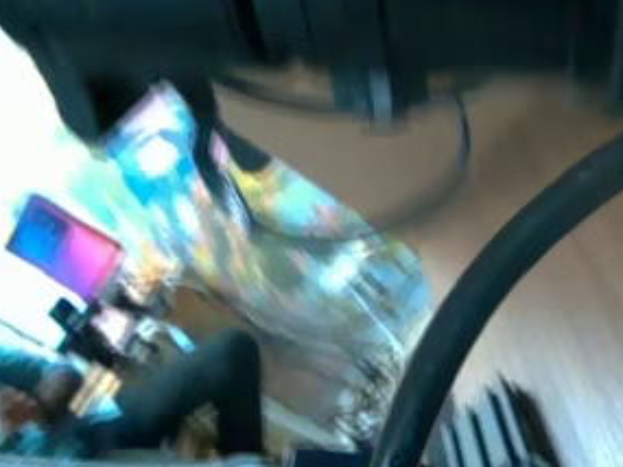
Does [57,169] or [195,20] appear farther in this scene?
[57,169]

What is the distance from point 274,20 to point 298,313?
2.482 meters

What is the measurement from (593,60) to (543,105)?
2.124ft

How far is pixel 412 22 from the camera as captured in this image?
0.370 ft

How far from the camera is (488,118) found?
0.773 meters

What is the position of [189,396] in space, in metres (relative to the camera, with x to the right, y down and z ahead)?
(-0.290, 0.394, 1.724)

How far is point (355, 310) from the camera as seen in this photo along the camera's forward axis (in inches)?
99.12

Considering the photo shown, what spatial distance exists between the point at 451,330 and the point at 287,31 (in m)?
0.057

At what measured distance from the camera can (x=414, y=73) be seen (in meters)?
0.119

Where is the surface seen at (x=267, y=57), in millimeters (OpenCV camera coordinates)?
(-7, -30, 124)

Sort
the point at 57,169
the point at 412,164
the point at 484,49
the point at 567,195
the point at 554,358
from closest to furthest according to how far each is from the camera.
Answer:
the point at 567,195
the point at 484,49
the point at 554,358
the point at 412,164
the point at 57,169

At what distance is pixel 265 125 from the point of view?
2.574ft

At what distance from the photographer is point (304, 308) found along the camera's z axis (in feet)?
8.471

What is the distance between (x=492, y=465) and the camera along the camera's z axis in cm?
40.9

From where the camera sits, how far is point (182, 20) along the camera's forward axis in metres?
0.123

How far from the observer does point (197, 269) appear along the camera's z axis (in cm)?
249.5

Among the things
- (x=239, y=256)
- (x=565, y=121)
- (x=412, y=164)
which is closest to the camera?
(x=565, y=121)

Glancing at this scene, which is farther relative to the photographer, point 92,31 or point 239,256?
point 239,256

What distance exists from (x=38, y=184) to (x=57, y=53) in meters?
2.325

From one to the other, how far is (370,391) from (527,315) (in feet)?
6.105

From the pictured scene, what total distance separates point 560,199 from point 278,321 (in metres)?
2.499

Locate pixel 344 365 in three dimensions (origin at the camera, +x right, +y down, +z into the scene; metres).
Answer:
(0.120, 0.463, 2.461)

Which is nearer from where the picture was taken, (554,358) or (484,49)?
(484,49)
